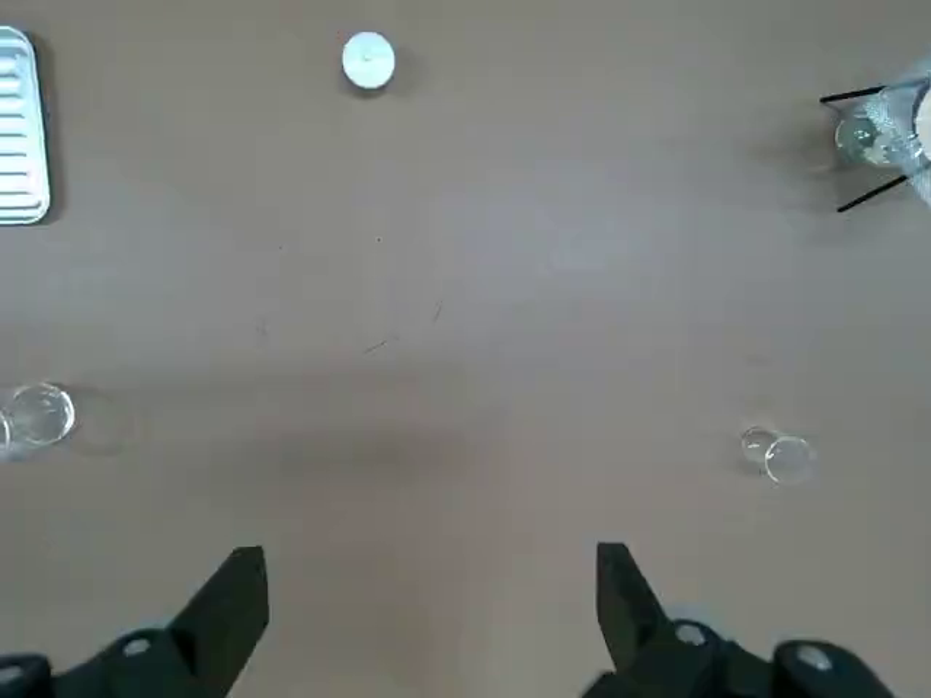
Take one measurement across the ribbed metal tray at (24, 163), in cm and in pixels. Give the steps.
Physical size ≈ 19.0 cm
Edge pixels: (25, 35), (25, 223)
Size in the image = 223 − 35 = 188 px
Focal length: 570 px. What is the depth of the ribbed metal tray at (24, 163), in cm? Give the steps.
Distance = focal length × physical size ÷ size in the image = 570 × 19.0 ÷ 188 = 57.6 cm
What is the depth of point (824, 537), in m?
0.641
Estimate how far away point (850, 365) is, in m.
0.620
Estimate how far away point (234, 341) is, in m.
0.619
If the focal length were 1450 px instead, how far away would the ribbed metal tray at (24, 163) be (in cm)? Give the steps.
Distance = focal length × physical size ÷ size in the image = 1450 × 19.0 ÷ 188 = 146.5 cm
